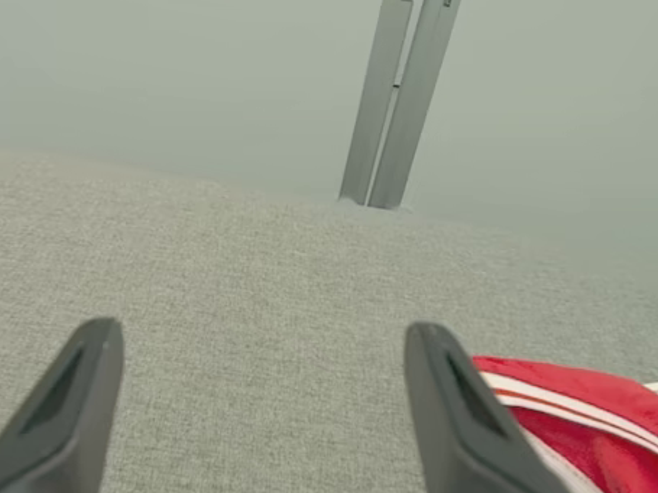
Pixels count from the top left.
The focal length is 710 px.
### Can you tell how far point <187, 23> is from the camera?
29.6 inches

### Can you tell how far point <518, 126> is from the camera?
32.5 inches

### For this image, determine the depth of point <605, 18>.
30.6 inches

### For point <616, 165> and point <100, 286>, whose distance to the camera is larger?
Point <616, 165>

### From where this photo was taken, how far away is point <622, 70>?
31.7 inches

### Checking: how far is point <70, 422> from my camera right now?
3.1 inches

